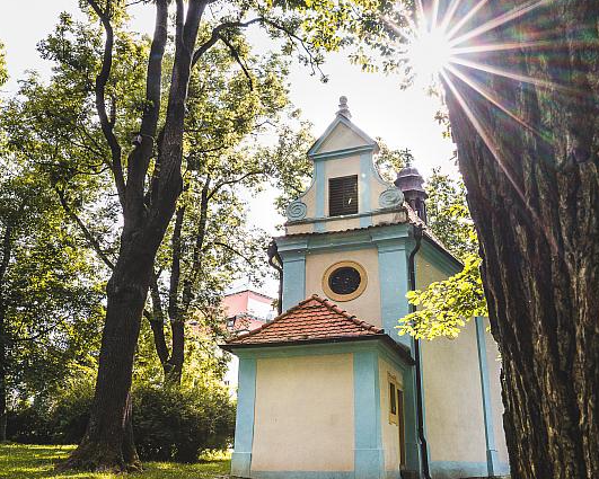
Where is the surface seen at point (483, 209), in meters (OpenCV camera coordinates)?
(0.59, -0.10, 1.70)

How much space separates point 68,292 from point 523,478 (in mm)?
24488

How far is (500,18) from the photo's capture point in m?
1.65

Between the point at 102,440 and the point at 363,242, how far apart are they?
7974mm

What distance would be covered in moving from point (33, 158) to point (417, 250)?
11.5 metres

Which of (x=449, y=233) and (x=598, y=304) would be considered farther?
(x=449, y=233)

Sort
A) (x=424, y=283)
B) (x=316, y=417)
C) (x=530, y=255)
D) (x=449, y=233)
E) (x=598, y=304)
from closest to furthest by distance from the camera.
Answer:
(x=598, y=304) < (x=530, y=255) < (x=316, y=417) < (x=424, y=283) < (x=449, y=233)

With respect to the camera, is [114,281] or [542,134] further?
[114,281]

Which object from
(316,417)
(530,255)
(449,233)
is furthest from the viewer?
(449,233)

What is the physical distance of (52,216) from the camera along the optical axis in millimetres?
20582

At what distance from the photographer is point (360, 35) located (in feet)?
26.6

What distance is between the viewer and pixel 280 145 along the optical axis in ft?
74.7

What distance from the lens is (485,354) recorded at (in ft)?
53.9

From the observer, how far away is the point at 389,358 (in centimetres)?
1229

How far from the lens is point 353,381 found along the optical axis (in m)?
11.3

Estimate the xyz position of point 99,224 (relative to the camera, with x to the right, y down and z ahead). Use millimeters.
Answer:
(-8209, -568, 22777)

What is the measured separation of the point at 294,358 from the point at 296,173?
1167 cm

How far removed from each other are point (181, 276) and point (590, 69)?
836 inches

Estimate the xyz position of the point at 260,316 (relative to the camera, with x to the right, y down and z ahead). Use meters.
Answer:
(-1.97, 3.92, 27.30)

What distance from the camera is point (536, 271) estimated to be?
4.89 ft

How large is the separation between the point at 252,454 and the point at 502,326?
11.1m

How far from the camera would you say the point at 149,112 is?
1359 cm

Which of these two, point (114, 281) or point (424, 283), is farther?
point (424, 283)
